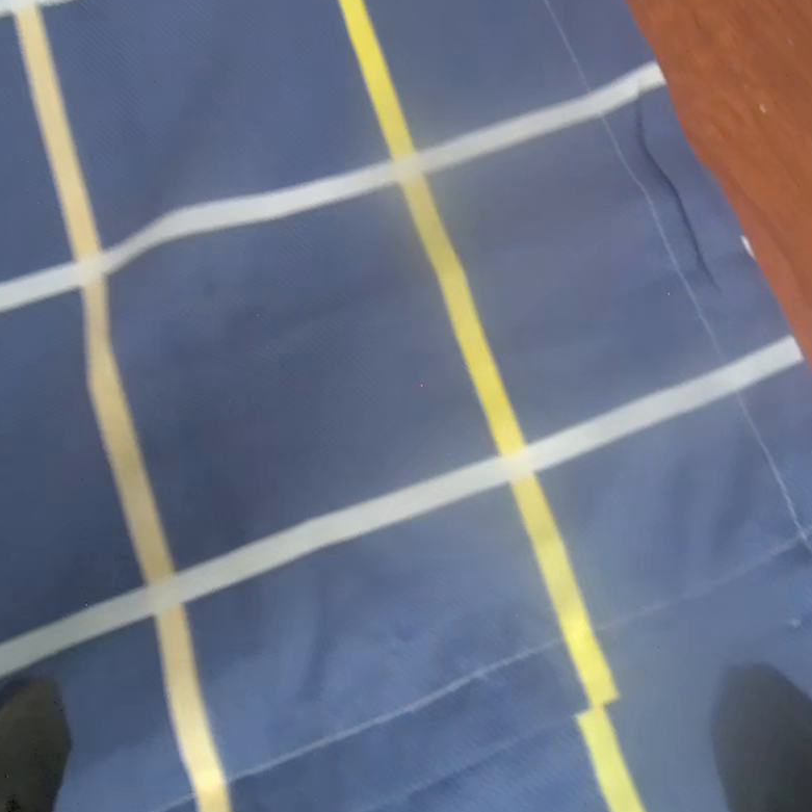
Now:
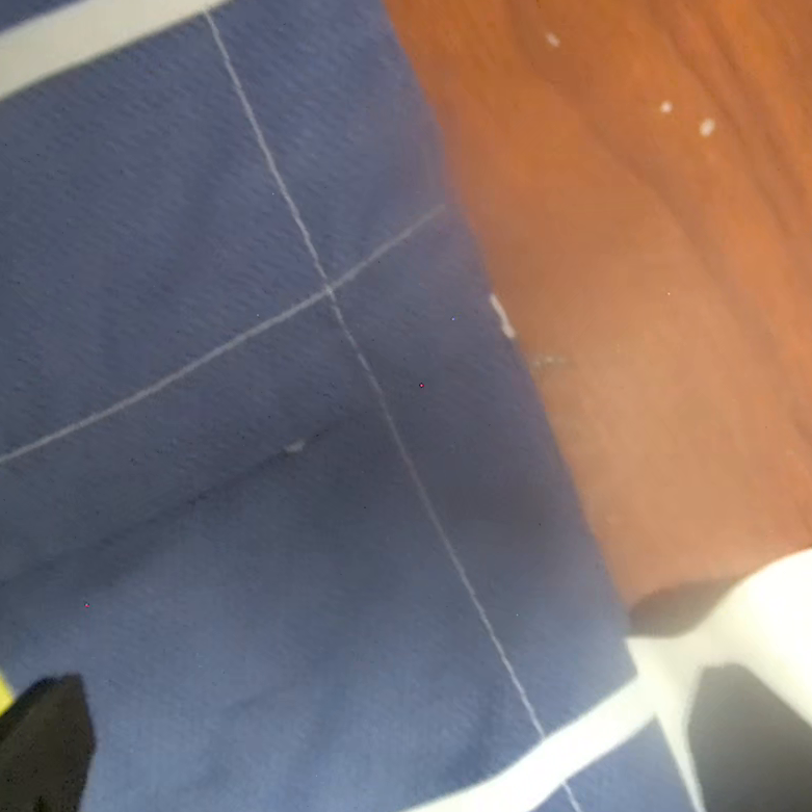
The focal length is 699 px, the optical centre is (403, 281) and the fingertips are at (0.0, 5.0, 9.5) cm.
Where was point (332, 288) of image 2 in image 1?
[805, 534]
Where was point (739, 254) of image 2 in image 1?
out of view
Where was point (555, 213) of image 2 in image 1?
out of view
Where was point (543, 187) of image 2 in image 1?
out of view
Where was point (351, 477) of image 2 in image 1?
out of view
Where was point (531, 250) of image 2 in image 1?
out of view
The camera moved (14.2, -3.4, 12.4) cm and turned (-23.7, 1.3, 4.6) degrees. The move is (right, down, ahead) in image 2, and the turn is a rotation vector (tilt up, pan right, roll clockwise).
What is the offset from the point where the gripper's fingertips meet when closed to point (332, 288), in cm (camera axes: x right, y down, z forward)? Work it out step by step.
In image 1: (805, 534)
Lens distortion: small
With the camera's turn undone = (805, 534) rotated by (23.7, -1.3, -4.6) degrees = (772, 204)
Disparity in x = 772 - 332 = 440 px
Pixels from centre = 772 - 403 = 369 px
Depth = (focal length · move right - pixels from centre · move ahead) / disparity = (699 · 14.2 - 369 · 12.4) / 440 = (9925.8 - 4575.6) / 440 = 5350.2 / 440 = 12.2 cm
Right of the camera = (x - centre x) · depth / focal length = (332 - 403) · 12.2 / 699 = -1.2 cm
Down from the camera = (y - centre y) · depth / focal length = (288 - 281) · 12.2 / 699 = 0.1 cm
Offset = (right, down, depth) - fingertips = (-1.2, 0.1, 12.2) - (0.0, 5.0, 9.5) = (-1.2, -4.9, 2.7) cm
Between the fingers? no
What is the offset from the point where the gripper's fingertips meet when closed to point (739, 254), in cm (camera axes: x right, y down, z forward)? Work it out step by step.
In image 1: out of view, so can't triangulate
Depth by eye ≈ 12.3 cm
Right of the camera = (x - centre x) · depth / focal length = (739 - 403) · 12.3 / 699 = 5.9 cm
Down from the camera = (y - centre y) · depth / focal length = (254 - 281) · 12.3 / 699 = -0.5 cm
Offset = (right, down, depth) - fingertips = (5.9, -0.5, 12.3) - (0.0, 5.0, 9.5) = (5.9, -5.5, 2.8) cm
Between the fingers? no
